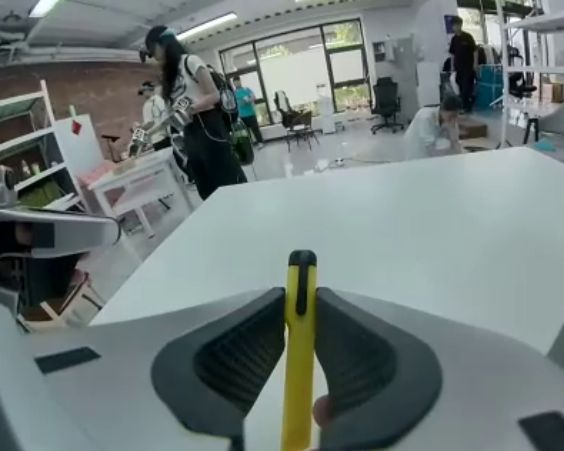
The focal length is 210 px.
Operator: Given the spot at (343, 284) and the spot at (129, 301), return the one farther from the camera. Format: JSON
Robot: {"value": "spot at (129, 301)"}
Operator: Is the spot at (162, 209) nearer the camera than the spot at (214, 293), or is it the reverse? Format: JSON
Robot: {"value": "spot at (214, 293)"}
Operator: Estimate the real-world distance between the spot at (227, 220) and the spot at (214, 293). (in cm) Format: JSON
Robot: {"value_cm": 16.4}
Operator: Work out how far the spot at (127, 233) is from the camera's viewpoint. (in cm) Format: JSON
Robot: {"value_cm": 237.3}
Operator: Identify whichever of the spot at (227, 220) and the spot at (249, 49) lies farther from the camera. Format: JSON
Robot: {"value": "spot at (249, 49)"}
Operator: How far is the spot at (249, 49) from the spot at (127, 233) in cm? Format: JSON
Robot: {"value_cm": 442.3}
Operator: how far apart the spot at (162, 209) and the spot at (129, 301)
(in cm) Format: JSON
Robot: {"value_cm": 283.5}
